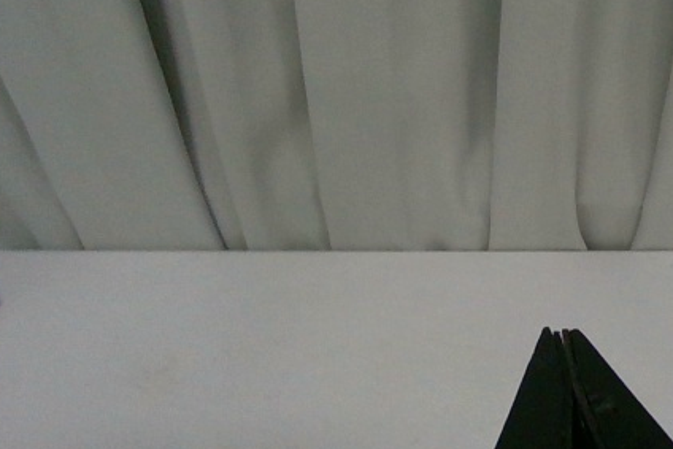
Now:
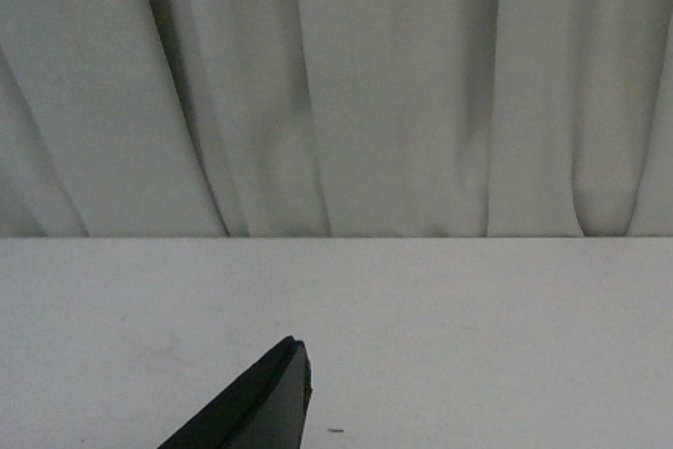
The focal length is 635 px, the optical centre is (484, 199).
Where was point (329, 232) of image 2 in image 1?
[328, 246]
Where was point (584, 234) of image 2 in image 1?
[588, 247]
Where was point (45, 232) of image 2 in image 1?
[40, 245]
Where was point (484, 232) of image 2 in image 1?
[486, 246]
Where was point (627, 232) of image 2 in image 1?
[632, 246]
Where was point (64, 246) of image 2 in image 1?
[60, 260]
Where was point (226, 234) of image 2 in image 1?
[224, 247]
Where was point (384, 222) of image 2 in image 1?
[385, 236]
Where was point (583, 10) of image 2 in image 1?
[587, 24]
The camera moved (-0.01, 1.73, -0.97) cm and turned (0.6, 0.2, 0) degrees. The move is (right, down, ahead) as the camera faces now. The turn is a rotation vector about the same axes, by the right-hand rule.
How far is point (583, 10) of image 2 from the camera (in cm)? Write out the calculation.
In image 1: (587, 24)
Lens distortion: small
Corrected for the turn = (587, 24) rotated by (-0.6, -0.2, 0) degrees = (584, 31)
Parallax in y = 31 - 10 = 21 px
Pixels from centre = 31 - 199 = -168 px
Depth = (focal length * move down - pixels from centre * move ahead) / parallax = (635 * 1.73 - (-168) * (-0.97)) / 21 = (1098.55 - 162.96) / 21 = 935.59 / 21 = 44.6 cm
